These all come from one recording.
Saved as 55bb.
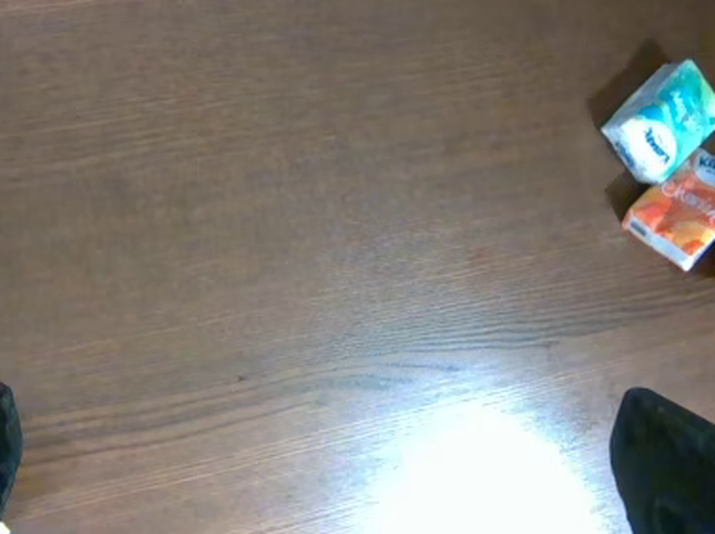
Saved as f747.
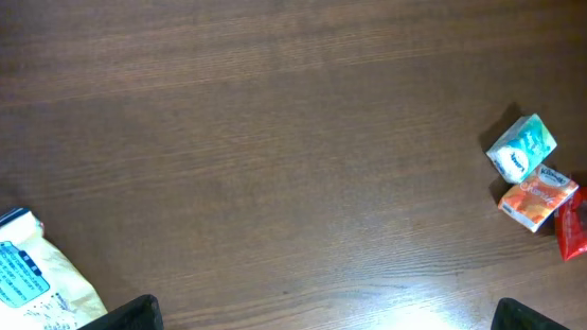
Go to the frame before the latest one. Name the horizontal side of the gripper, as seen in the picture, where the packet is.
right

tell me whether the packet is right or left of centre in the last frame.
right

